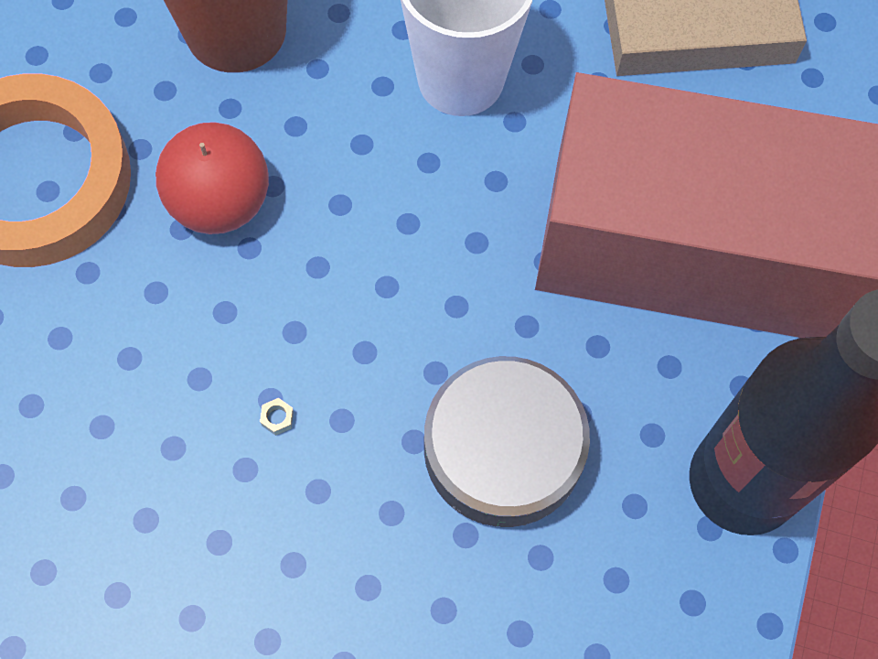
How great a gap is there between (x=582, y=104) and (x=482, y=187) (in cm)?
10.3

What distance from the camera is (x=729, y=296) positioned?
702 millimetres

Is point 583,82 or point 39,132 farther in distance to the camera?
point 39,132

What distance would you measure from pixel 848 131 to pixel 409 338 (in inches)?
10.01

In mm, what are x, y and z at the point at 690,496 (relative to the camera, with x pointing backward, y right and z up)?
(-704, 133, -88)

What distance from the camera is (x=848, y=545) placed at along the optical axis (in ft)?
4.964

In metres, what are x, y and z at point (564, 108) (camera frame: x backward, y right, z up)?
(-0.785, 0.074, 0.130)

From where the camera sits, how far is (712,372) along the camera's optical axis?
0.729m

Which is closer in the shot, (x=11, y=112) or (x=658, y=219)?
(x=658, y=219)

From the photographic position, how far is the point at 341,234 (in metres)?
0.754

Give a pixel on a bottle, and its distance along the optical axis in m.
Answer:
(792, 426), 0.557 m

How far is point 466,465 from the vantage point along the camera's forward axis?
2.205ft

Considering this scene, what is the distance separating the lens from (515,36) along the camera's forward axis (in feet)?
2.326

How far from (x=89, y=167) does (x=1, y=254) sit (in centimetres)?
7.5

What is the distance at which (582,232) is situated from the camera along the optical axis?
0.663 m

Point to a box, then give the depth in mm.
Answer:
[712, 208], 662 mm

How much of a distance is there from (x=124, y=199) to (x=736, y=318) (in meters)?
0.349

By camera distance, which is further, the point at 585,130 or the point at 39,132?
the point at 39,132

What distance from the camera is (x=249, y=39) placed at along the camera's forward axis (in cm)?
75.3
